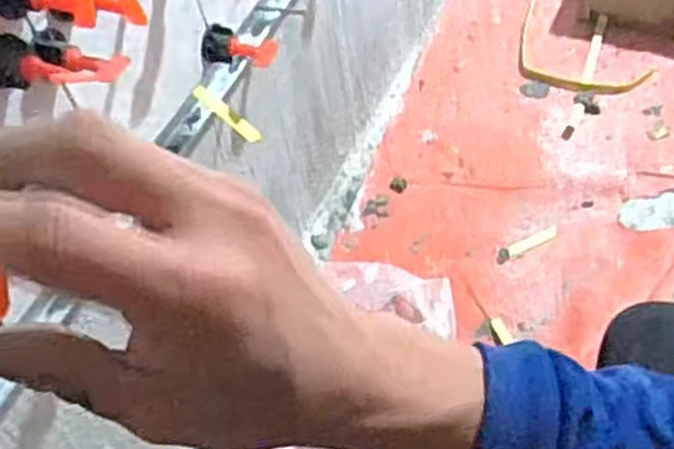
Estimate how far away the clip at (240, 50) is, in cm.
70.9
